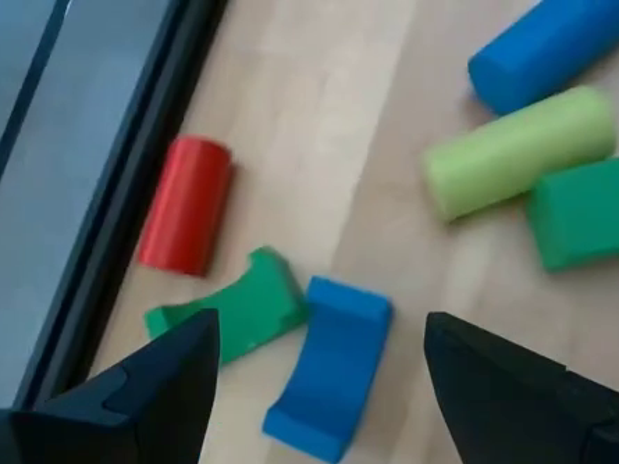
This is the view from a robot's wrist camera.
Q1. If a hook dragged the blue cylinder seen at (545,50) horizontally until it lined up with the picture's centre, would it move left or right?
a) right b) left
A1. b) left

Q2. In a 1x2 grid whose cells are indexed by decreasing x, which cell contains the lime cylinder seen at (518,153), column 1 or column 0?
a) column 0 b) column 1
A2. a) column 0

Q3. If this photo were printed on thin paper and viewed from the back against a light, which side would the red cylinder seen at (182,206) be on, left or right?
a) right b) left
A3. a) right

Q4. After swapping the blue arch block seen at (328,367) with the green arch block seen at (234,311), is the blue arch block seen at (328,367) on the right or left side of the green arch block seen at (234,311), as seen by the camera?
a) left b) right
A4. a) left

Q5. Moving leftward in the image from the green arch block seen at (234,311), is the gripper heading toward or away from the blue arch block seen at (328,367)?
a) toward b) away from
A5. b) away from

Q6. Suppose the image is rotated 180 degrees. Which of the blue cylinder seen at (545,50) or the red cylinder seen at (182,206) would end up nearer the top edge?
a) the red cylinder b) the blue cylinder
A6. a) the red cylinder

